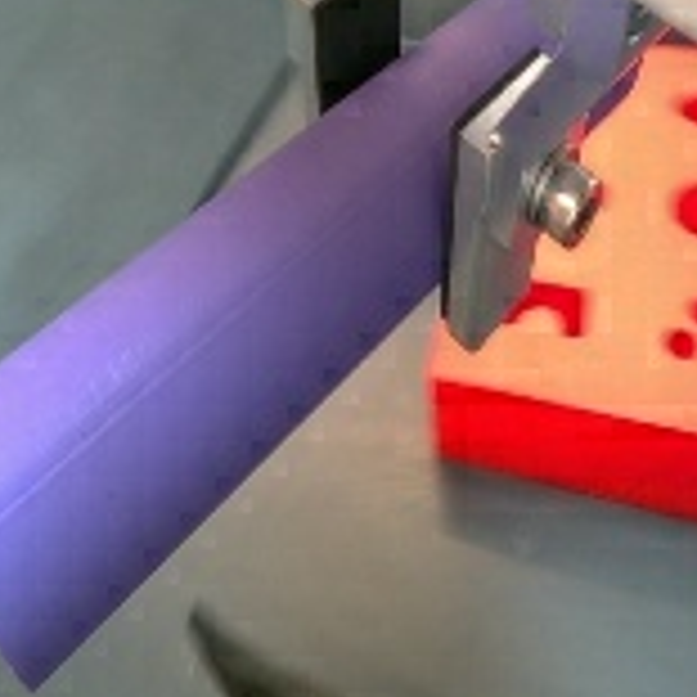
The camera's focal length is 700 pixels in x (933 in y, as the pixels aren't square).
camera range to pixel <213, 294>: 10.9cm
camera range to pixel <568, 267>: 35.0cm
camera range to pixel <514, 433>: 33.4cm
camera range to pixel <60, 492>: 9.8cm
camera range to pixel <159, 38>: 51.2cm
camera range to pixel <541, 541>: 33.1cm
